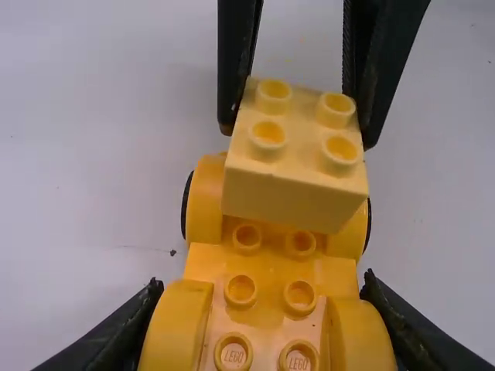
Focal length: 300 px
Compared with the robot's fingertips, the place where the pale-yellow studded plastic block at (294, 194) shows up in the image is higher.
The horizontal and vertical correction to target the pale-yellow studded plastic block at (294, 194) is 0.009 m to the right and 0.040 m up.
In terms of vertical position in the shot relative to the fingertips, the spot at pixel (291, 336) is further down.
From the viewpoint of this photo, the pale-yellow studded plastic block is 0.070 m away.
